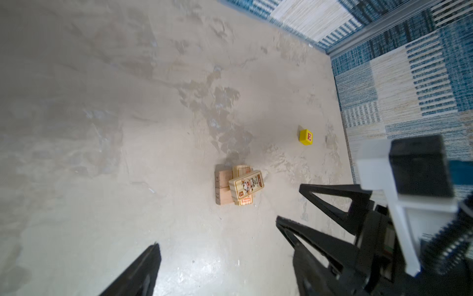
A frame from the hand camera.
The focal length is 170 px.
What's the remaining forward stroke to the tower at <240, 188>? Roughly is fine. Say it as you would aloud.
one hundred thirty-four millimetres
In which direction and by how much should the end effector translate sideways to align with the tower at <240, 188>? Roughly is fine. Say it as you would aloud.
right twenty-two millimetres
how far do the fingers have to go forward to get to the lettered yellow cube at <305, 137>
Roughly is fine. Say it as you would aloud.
three hundred fifteen millimetres
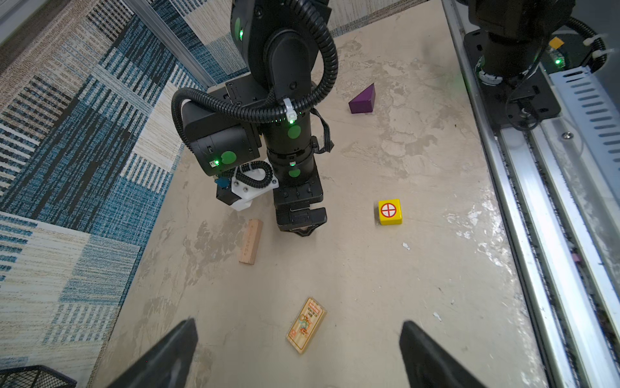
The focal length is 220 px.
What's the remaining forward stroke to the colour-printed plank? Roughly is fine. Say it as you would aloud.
one hundred twenty-seven millimetres
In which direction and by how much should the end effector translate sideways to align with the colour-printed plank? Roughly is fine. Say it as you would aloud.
right fourteen millimetres
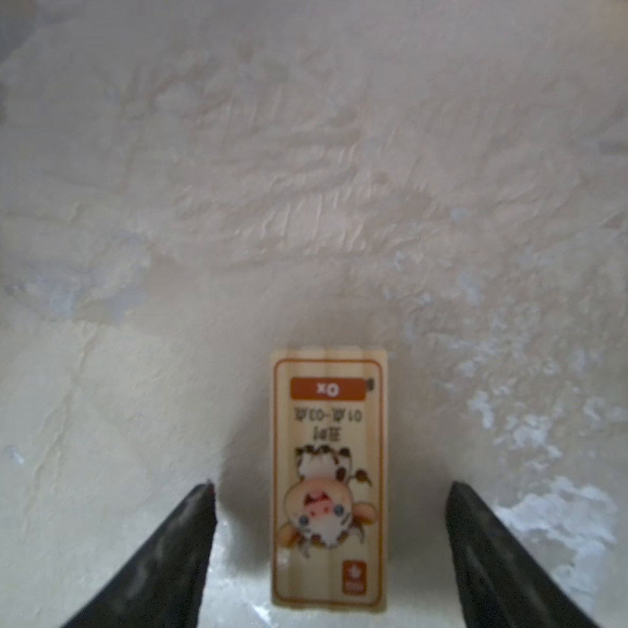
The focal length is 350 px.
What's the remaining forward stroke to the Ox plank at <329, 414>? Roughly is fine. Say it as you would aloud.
five millimetres
